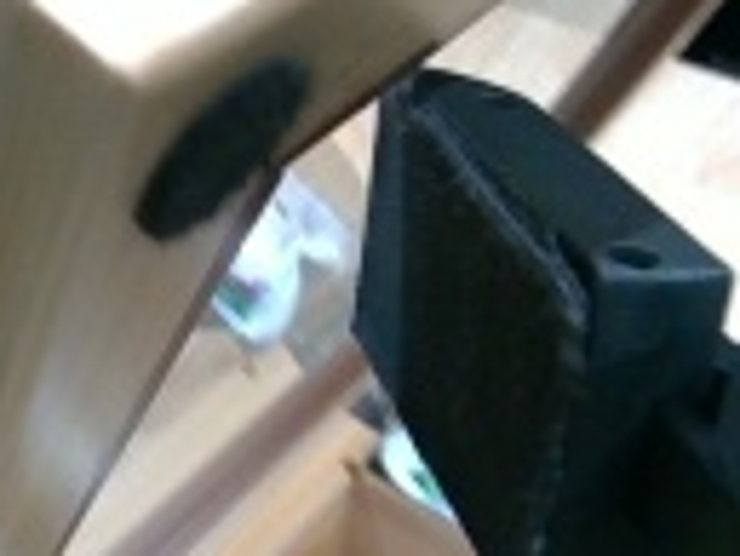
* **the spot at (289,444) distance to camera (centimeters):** 31
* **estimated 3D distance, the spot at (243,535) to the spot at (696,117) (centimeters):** 35
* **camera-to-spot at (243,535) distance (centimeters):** 29
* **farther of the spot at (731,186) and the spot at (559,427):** spot at (731,186)
